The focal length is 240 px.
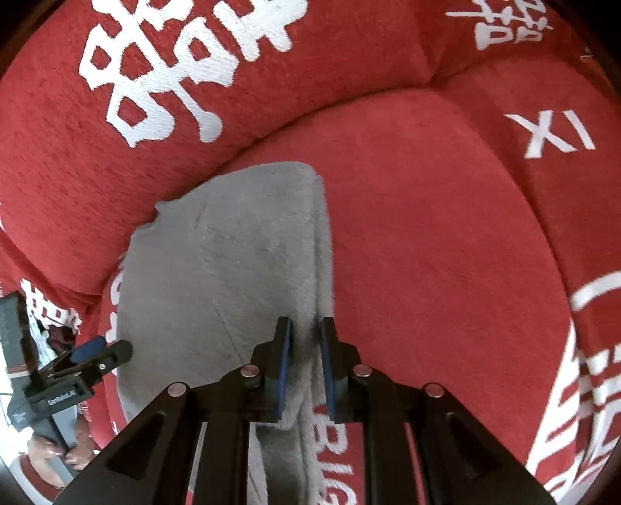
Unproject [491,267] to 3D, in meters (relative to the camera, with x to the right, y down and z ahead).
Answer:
(0.117, 0.002, 0.117)

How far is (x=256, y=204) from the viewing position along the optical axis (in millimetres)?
150

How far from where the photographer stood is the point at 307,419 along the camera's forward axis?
106 millimetres

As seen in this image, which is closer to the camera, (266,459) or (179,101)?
(266,459)

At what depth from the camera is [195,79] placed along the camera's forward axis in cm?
12.4

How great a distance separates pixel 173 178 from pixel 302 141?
0.14m

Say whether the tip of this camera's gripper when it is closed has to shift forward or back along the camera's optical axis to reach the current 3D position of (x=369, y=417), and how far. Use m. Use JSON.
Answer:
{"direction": "back", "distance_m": 0.074}

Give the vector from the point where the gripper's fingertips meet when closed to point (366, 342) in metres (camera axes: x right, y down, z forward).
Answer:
(0.036, 0.011, 0.008)

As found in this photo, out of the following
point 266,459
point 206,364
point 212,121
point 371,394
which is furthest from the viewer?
point 212,121

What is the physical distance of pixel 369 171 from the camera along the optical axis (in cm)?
16.7

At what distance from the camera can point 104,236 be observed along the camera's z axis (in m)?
0.24

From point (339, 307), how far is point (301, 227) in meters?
0.06

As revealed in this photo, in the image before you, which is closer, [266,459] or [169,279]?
[266,459]

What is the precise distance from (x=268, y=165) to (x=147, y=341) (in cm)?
17.2

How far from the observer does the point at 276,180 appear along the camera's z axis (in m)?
0.15

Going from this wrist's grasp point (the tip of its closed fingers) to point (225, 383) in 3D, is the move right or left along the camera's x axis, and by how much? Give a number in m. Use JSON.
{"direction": "left", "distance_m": 0.027}

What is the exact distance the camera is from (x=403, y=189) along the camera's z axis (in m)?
0.15

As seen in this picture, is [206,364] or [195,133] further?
[195,133]

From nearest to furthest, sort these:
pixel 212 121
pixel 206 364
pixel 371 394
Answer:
1. pixel 371 394
2. pixel 206 364
3. pixel 212 121

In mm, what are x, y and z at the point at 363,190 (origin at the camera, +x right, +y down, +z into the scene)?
(42, -54, 165)

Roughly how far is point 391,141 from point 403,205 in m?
0.06

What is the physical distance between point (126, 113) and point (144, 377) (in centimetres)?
22.1

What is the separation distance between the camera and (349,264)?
156 mm

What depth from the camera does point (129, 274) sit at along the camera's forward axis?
8.23 inches

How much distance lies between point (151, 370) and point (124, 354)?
0.116 ft

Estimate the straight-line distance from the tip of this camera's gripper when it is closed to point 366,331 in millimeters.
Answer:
38

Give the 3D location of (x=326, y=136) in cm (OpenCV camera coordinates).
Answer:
(1.9, -11.6, 19.4)
